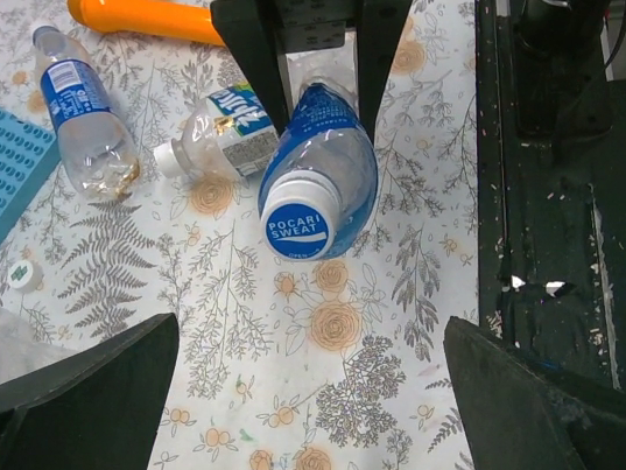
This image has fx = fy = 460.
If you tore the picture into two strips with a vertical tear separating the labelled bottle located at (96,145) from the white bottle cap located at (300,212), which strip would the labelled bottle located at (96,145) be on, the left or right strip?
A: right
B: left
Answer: B
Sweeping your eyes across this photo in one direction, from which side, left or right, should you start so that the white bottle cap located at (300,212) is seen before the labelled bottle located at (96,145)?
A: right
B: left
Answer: A
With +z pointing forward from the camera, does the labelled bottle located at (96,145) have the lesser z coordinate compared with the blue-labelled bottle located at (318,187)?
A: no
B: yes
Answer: A
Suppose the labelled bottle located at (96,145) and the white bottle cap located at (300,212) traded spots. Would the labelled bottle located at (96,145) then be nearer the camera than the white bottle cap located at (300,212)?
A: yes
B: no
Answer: A
